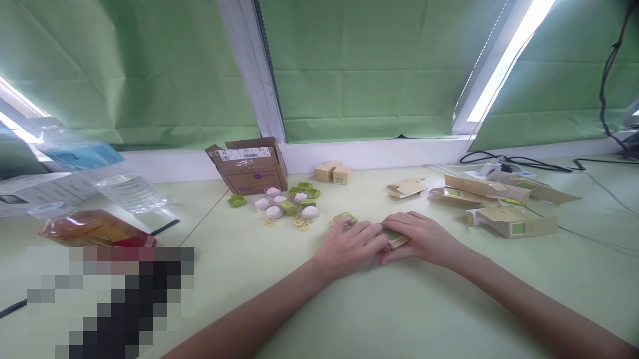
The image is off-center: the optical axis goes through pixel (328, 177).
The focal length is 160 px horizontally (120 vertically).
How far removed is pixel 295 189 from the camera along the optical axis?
1.708ft

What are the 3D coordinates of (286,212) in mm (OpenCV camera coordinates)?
(-109, 120, 417)

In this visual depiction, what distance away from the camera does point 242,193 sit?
50.4cm

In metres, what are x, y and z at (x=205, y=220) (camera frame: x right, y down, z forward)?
(-0.327, 0.151, 0.426)

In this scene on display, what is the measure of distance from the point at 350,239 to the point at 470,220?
0.32m

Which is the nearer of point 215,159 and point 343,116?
point 215,159

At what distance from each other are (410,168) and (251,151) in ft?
2.04

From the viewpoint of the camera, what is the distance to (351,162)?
670 millimetres

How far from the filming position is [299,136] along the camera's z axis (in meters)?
0.67

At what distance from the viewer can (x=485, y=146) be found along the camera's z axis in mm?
674

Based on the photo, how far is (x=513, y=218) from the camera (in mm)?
346

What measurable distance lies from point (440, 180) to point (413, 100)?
0.42 metres

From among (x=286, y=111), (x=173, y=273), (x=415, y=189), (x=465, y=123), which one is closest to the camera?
(x=173, y=273)

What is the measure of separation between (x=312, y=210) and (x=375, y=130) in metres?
0.54

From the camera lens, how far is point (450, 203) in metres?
0.45

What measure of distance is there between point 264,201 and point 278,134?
13.63 inches

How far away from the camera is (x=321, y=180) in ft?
1.90

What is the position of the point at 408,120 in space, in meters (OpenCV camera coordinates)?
(0.335, -0.318, 0.667)

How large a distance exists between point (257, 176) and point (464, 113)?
84.2cm

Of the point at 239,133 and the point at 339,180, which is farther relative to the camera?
the point at 239,133

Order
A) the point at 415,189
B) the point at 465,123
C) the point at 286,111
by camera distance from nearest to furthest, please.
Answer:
1. the point at 415,189
2. the point at 286,111
3. the point at 465,123

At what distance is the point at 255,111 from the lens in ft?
1.80

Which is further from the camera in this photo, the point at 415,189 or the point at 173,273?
the point at 415,189
